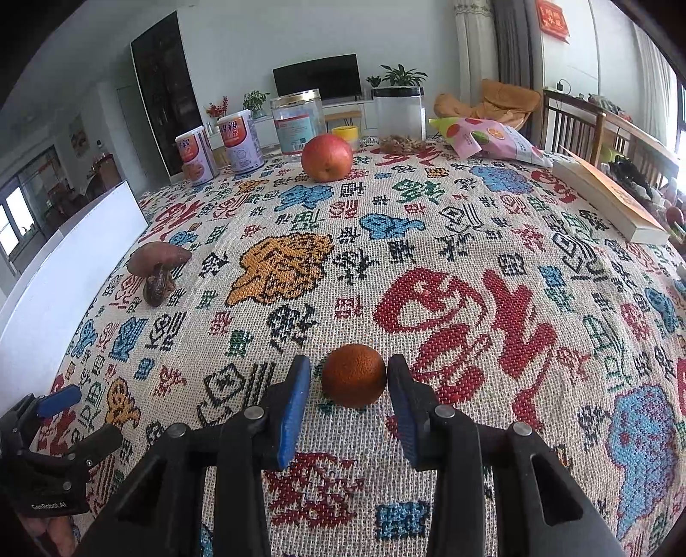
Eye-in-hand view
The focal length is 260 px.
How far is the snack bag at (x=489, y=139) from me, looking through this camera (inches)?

12.4

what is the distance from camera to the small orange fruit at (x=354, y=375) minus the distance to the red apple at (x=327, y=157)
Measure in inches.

-6.9

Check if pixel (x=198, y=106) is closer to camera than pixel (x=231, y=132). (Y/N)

N

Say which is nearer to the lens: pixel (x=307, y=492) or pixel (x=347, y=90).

pixel (x=307, y=492)

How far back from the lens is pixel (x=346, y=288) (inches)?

7.4

